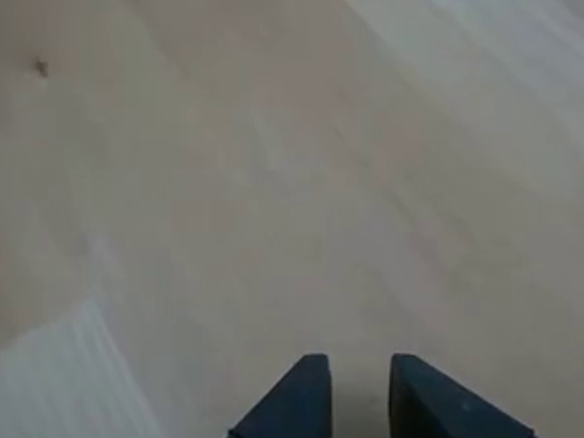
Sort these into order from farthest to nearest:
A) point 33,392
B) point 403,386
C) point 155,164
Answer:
point 155,164 → point 33,392 → point 403,386

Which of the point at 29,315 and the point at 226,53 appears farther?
the point at 226,53

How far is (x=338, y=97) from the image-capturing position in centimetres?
14.9

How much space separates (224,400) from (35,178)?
66mm

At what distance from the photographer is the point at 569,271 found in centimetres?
12.8

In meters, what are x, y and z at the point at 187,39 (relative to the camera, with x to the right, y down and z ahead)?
(-0.025, -0.044, 0.158)

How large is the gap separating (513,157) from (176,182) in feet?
0.246

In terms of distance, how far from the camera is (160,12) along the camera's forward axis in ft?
0.533

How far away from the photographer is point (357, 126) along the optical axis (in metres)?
0.145

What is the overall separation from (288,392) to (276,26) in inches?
4.06

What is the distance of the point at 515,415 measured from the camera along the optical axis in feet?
0.375

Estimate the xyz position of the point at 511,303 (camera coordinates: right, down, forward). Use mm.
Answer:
(44, 17, 125)

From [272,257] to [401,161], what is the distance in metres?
0.037

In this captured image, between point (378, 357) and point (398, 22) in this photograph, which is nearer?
point (378, 357)

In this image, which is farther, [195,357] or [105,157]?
[105,157]

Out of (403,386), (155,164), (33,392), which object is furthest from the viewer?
(155,164)

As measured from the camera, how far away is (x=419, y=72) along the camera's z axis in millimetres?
152

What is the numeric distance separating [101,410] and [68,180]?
0.171ft

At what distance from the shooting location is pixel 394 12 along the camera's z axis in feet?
0.529

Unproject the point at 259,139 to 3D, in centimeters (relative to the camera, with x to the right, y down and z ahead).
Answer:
(-0.7, -1.8, 14.4)

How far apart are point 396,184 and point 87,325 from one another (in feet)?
0.233

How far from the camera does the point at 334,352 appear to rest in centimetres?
12.1

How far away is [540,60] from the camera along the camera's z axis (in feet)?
0.503
